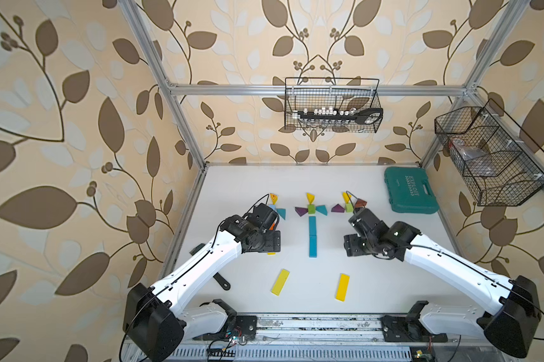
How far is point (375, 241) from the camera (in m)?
0.606
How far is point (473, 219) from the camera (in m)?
0.925
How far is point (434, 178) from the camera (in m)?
1.181
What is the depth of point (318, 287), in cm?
84.4
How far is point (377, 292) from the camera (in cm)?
83.4
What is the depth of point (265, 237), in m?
0.721
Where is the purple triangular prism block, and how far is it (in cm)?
(301, 211), 103.4 cm
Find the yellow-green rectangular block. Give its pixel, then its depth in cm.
(281, 280), 85.8 cm
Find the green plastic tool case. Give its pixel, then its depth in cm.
(409, 190), 105.7 cm
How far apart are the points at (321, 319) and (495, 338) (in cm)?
48.2
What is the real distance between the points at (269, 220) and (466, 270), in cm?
45.1
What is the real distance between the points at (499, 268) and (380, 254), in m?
0.563
